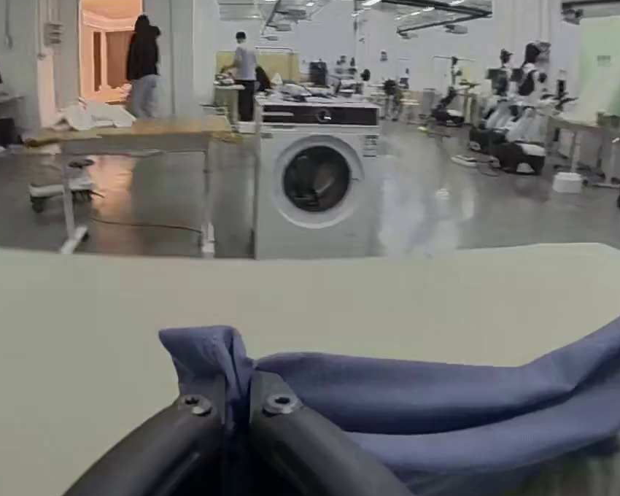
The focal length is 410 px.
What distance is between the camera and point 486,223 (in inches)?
122.07

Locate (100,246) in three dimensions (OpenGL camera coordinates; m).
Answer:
(-1.206, -0.011, -2.186)

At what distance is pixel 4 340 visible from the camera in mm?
557

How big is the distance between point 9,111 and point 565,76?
9296 millimetres

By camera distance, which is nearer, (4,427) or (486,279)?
(4,427)

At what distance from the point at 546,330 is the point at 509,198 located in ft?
11.176

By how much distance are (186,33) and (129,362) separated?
6.535 metres

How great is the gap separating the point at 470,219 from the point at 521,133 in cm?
226.7

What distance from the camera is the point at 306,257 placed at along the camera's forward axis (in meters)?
2.151

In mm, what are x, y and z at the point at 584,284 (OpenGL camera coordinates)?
(695, -111, -912)

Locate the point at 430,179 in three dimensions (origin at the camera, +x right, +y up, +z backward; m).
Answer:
(1.275, 0.682, -4.205)

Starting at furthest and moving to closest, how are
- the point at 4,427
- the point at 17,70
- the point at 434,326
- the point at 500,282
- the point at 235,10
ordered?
the point at 235,10, the point at 17,70, the point at 500,282, the point at 434,326, the point at 4,427

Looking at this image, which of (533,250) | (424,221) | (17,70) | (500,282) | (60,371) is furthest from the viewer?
(17,70)

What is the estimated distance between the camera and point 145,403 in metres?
0.512

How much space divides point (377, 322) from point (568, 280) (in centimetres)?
55.8

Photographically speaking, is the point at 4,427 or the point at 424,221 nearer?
the point at 4,427

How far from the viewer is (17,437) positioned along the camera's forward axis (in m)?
0.402

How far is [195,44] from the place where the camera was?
5.961m

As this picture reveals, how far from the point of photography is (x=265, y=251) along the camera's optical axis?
211.7 centimetres

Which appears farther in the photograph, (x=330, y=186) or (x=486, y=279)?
(x=330, y=186)

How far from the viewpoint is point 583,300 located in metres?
0.839

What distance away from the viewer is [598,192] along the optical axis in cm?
413.5

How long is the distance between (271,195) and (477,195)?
2.546 metres
